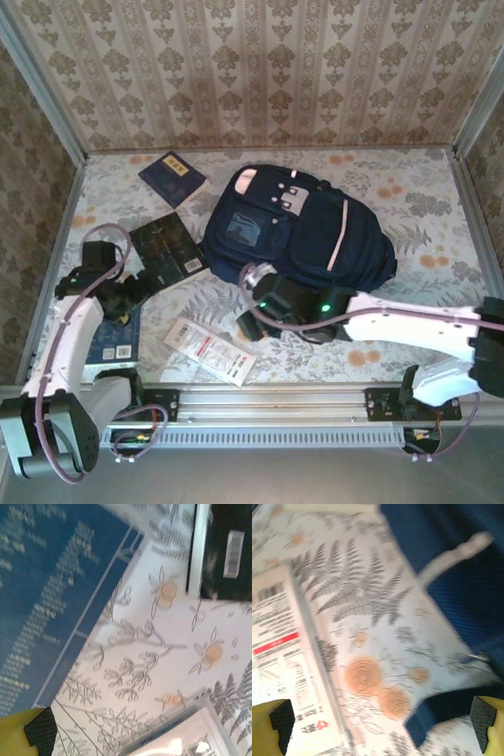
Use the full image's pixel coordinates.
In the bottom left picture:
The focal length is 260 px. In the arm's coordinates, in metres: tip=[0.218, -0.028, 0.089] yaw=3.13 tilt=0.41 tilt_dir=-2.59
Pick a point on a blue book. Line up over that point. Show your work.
Blue book: pixel (15, 585)
Spot straight below the gripper: (124, 652)
Gap right in the picture: about -0.055 m
Gap up in the picture: about 0.046 m
Picture right, in the arm's axes = (cos(yaw), sin(yaw)) = (cos(3.13), sin(3.13)) = (-1.000, 0.012)
Picture up, in the arm's axes = (-sin(yaw), cos(yaw)) = (-0.012, -1.000)
Move = gap right * picture right + gap up * picture up = -0.055 * (-1.000, 0.012) + 0.046 * (-0.012, -1.000) = (0.054, -0.047) m
Goal = tip + move = (0.218, -0.028) + (0.054, -0.047) = (0.272, -0.075) m
Distance to move = sqrt(0.054^2 + (-0.047)^2) = 0.072 m
Lined up before the move (within 0.02 m)? 0.072 >= 0.02, so no
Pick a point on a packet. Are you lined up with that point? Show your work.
Packet: pixel (187, 753)
Spot straight below the gripper: (124, 652)
Gap right in the picture: about 0.043 m
Gap up in the picture: about -0.090 m
Picture right, in the arm's axes = (cos(yaw), sin(yaw)) = (cos(3.13), sin(3.13)) = (-1.000, 0.012)
Picture up, in the arm's axes = (-sin(yaw), cos(yaw)) = (-0.012, -1.000)
Move = gap right * picture right + gap up * picture up = 0.043 * (-1.000, 0.012) + (-0.090) * (-0.012, -1.000) = (-0.042, 0.091) m
Goal = tip + move = (0.218, -0.028) + (-0.042, 0.091) = (0.176, 0.063) m
Distance to move = sqrt((-0.042)^2 + 0.091^2) = 0.100 m
Lined up (within 0.02 m)? 0.100 >= 0.02, so no
